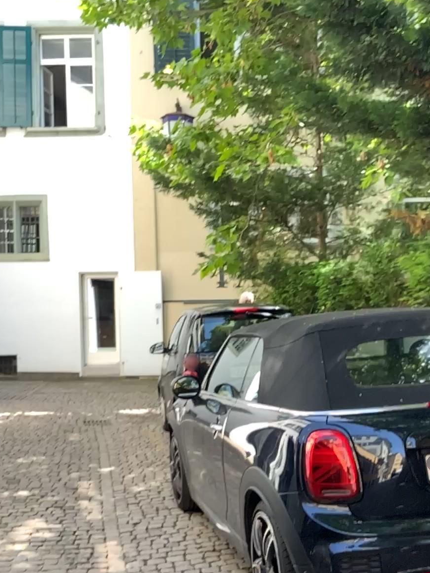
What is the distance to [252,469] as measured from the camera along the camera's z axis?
372 centimetres

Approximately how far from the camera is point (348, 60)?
5042mm

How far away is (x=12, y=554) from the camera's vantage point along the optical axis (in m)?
4.68

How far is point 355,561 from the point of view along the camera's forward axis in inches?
119

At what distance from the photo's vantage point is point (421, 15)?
4697 mm
